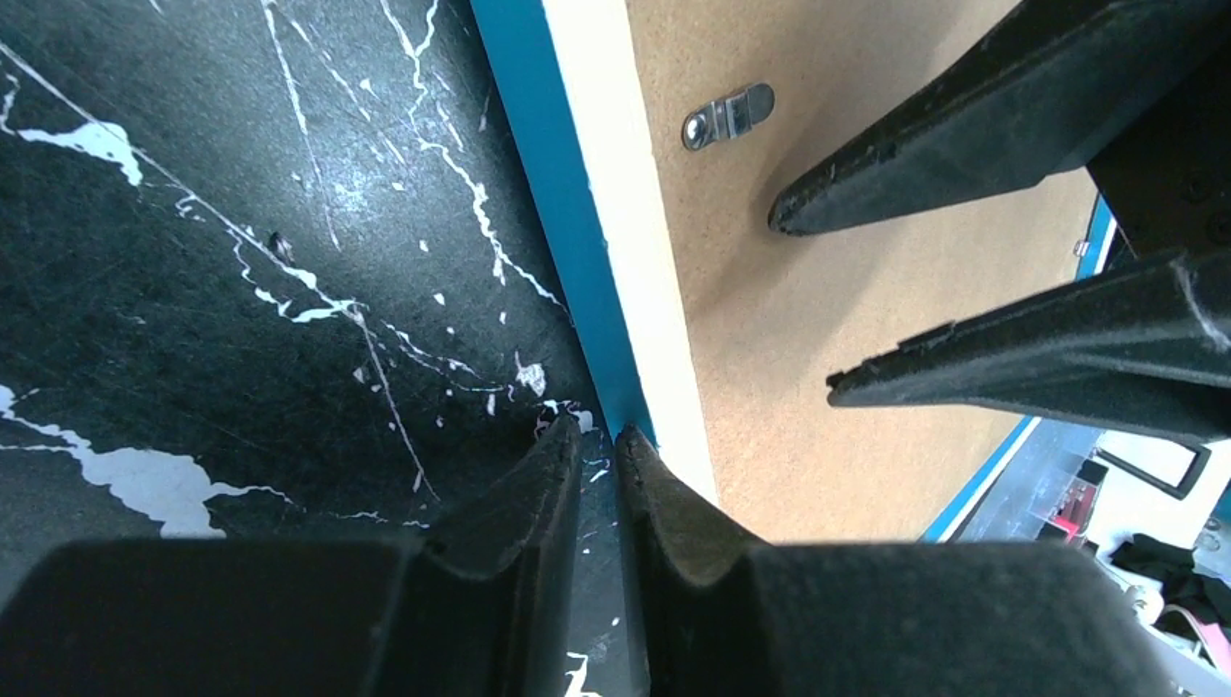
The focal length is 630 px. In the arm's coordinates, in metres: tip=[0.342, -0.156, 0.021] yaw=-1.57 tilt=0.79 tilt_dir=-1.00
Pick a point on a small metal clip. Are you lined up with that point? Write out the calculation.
Small metal clip: pixel (725, 119)
Going straight down, the gripper lands at: (581, 421)
Error right in the picture ≈ 0.026 m
Error up in the picture ≈ 0.069 m
Picture right, in the arm's axes = (cos(yaw), sin(yaw)) = (cos(-1.57), sin(-1.57)) = (0.001, -1.000)
Picture up, in the arm's axes = (-sin(yaw), cos(yaw)) = (1.000, 0.001)
Move = error right × picture right + error up × picture up = 0.026 × (0.001, -1.000) + 0.069 × (1.000, 0.001) = (0.069, -0.026) m
Target = tip + move = (0.342, -0.156) + (0.069, -0.026) = (0.411, -0.182) m
Distance to move = √(0.069² + (-0.026)²) = 0.074 m
Lined up (within 0.02 m)? 0.074 ≥ 0.02, so no
